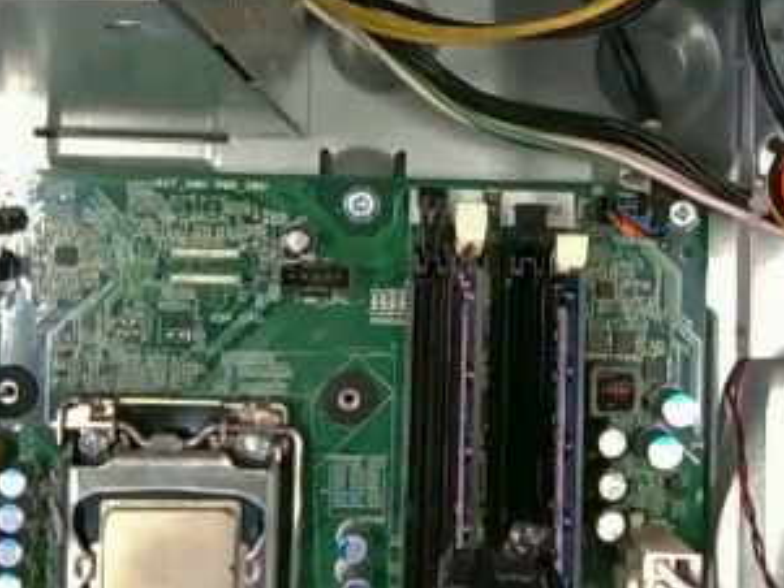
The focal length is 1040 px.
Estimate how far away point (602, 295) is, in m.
0.233
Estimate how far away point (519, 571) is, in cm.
14.1
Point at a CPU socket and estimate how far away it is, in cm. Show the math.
Location: (181, 552)
Endpoints: (66, 551), (300, 551)
Size in pixels = 300 - 66 = 234 px
Physical size ~ 5.0 cm
Depth = focal length * physical size / size in pixels = 1040 * 5.0 / 234 = 22.2 cm
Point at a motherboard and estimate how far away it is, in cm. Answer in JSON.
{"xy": [6, 454], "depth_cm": 22.5}
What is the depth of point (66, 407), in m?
0.223
